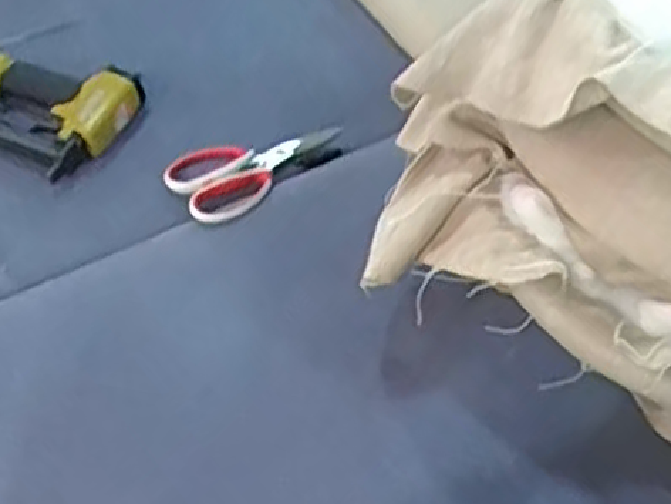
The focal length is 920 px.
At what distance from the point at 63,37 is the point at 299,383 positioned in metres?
0.490

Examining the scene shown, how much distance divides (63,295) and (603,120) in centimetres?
49.4

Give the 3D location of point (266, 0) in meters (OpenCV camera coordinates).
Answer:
(-0.078, -0.283, 1.047)

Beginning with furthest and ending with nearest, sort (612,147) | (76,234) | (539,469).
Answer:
(76,234) > (539,469) > (612,147)

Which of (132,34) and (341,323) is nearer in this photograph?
(341,323)

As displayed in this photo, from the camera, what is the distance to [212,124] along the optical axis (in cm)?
93.9

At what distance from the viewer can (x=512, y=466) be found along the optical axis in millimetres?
742

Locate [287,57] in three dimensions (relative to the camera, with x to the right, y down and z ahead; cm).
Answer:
(-5.2, -20.8, 99.6)

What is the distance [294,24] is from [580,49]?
483 millimetres

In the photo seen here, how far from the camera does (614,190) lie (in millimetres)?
641

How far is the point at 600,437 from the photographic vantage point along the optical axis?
2.479ft

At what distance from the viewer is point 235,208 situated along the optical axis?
2.904ft

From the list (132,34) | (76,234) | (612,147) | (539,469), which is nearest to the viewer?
(612,147)

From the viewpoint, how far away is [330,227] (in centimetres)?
86.2

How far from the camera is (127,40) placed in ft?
3.315

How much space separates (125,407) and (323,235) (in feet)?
0.785

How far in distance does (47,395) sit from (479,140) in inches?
16.49

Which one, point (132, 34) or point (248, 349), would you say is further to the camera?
point (132, 34)

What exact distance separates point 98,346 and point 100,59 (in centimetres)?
34.8

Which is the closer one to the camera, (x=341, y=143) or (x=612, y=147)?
(x=612, y=147)

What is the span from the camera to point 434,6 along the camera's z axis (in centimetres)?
98.0

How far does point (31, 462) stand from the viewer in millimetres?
737

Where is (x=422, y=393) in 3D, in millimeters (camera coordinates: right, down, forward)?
(73, 119, 774)
